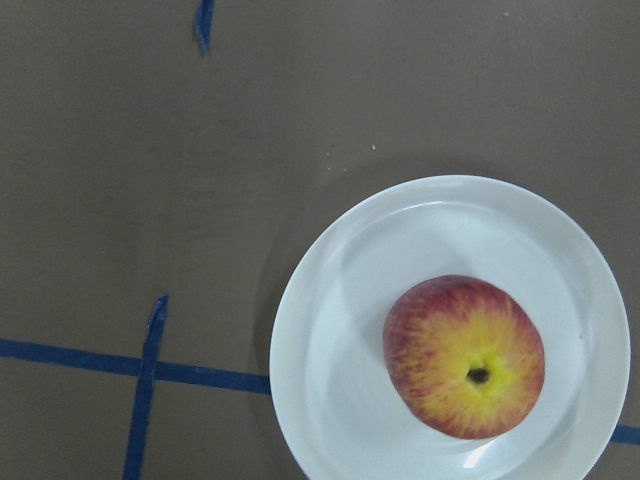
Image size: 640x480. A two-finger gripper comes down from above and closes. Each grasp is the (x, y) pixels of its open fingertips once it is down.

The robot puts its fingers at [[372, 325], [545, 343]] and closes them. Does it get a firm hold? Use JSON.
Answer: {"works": true}

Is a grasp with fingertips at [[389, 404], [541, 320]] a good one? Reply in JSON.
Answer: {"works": true}

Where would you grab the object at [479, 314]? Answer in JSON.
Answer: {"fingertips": [[406, 423], [510, 282]]}

